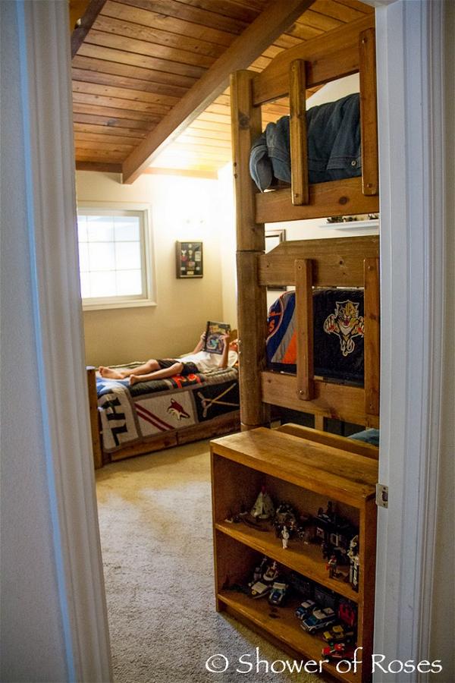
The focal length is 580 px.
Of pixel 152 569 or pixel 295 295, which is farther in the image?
pixel 152 569

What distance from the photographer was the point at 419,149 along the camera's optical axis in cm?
134

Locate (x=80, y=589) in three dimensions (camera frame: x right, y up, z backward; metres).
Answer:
(-0.25, -0.43, -1.00)

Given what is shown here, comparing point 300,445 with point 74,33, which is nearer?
point 300,445

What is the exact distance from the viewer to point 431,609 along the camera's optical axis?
150 cm

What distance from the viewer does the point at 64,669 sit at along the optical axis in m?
1.00

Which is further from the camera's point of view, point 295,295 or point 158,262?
point 158,262

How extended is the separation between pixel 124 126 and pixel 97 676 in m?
4.58

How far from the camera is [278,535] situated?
225 cm

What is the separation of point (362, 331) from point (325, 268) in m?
0.26

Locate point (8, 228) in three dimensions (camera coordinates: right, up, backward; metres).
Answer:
(-0.33, 0.17, -0.86)

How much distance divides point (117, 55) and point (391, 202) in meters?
3.09

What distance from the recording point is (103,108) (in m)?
4.51

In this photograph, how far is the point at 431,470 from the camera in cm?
143

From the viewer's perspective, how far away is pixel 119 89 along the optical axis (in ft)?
14.0

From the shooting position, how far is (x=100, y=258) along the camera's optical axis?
5.81 metres

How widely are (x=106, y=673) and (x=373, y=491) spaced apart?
0.98m

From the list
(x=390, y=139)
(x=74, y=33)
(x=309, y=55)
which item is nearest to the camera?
(x=390, y=139)

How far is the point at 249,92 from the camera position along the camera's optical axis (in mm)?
2199

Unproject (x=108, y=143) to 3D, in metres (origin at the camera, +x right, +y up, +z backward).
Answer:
(-1.06, 1.76, -5.14)

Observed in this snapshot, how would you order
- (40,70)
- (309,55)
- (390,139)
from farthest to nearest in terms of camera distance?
(309,55) → (390,139) → (40,70)

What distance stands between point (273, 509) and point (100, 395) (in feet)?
7.45

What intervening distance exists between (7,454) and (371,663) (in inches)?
59.0
